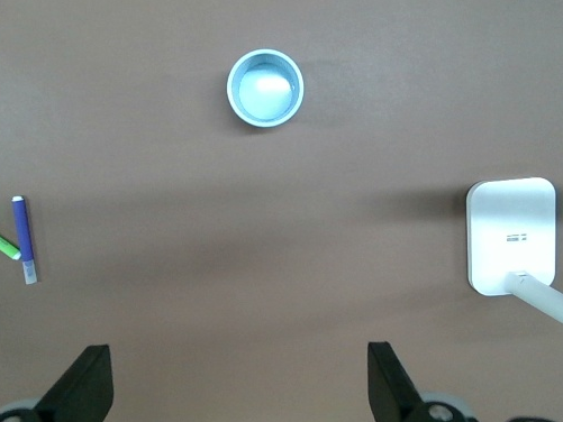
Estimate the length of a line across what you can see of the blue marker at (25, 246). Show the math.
True size ~ 13.3 cm
Endpoints: (17, 197), (32, 283)
Size in the image = sqrt((32 - 17)**2 + (283 - 197)**2) = 87 px
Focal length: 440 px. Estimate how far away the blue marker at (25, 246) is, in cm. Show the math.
Depth = focal length * true size / size in the image = 440 * 13.3 / 87 = 67.3 cm
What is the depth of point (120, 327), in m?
0.67
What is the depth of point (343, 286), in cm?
64.6
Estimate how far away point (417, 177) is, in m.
0.62
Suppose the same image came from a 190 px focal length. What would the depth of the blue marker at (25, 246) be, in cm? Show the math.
Depth = focal length * true size / size in the image = 190 * 13.3 / 87 = 29.0 cm
